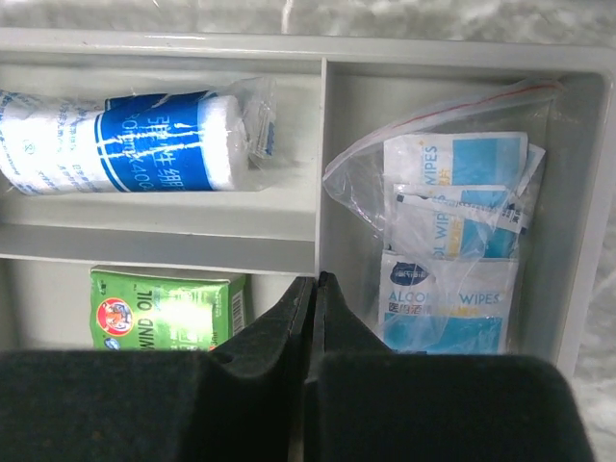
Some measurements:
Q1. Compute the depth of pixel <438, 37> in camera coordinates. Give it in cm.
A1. 14.3 cm

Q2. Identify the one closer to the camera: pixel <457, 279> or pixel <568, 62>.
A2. Pixel <568, 62>

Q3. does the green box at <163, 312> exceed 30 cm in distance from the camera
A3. No

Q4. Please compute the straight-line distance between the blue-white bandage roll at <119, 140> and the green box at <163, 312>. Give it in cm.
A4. 6.6 cm

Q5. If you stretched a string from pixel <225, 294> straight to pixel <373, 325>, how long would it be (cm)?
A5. 5.7 cm

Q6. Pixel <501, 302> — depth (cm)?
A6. 14.6 cm

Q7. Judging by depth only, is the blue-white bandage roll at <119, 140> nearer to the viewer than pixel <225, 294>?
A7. Yes

